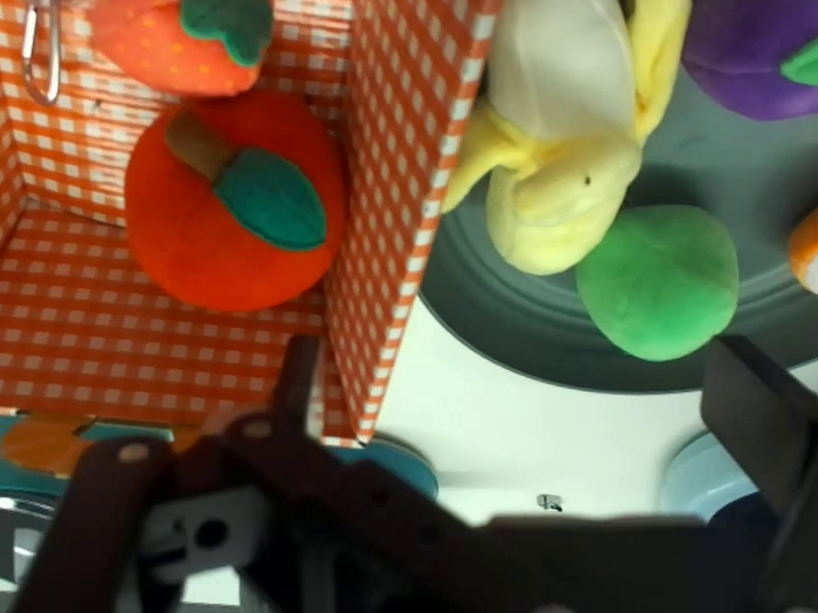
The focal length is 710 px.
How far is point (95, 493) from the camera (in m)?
0.10
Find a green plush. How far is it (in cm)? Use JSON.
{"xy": [661, 272], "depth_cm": 27.3}
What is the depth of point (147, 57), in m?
0.21
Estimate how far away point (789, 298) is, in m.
0.34
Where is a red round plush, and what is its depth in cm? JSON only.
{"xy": [219, 269], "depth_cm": 22.9}
